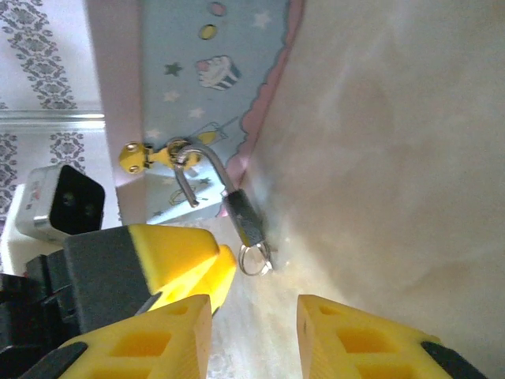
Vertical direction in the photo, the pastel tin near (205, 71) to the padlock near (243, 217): down.
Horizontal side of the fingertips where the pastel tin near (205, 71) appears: left
